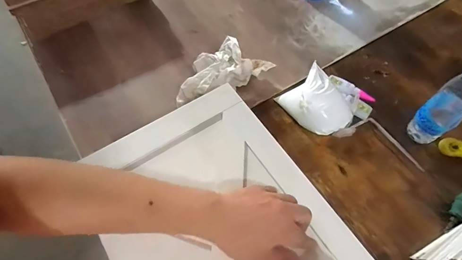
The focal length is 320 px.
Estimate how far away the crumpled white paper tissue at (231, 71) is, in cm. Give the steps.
Edge pixels: (176, 105), (276, 65)
Real size ≈ 21.8 cm
Size in pixels = √((276 - 176)² + (105 - 65)²) = 108 px
Depth = focal length · real size / size in pixels = 320 · 21.8 / 108 = 64.6 cm
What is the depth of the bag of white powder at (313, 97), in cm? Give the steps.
Edge pixels: (301, 84), (343, 128)
Real size ≈ 12.0 cm
Size in pixels = √((343 - 301)² + (128 - 84)²) = 61 px
Depth = focal length · real size / size in pixels = 320 · 12.0 / 61 = 63.0 cm
